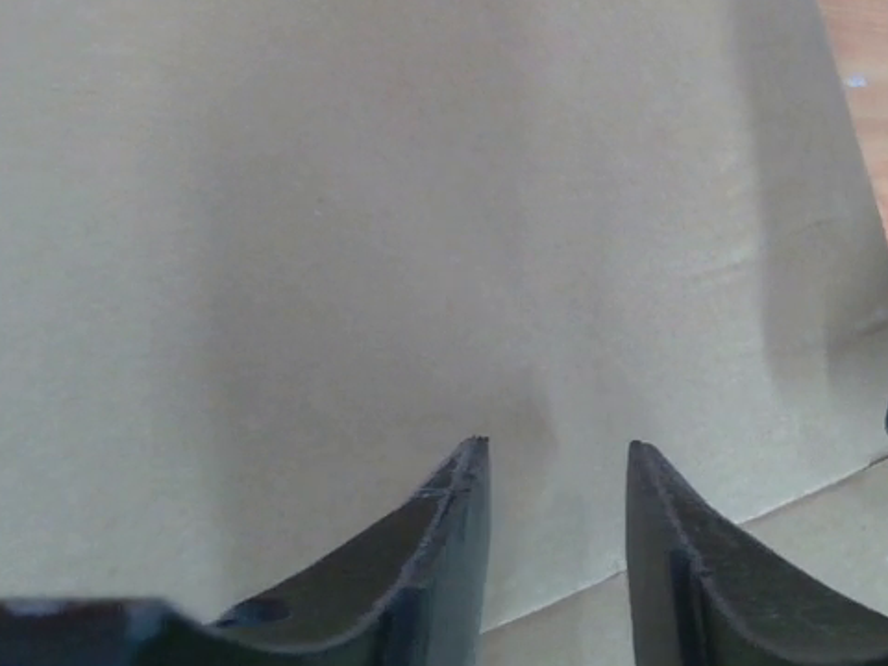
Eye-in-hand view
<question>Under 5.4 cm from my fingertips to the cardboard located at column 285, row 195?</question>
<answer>Nope.</answer>
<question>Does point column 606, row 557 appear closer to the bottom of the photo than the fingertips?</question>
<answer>Yep.</answer>
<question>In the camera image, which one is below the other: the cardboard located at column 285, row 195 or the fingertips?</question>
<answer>The fingertips.</answer>
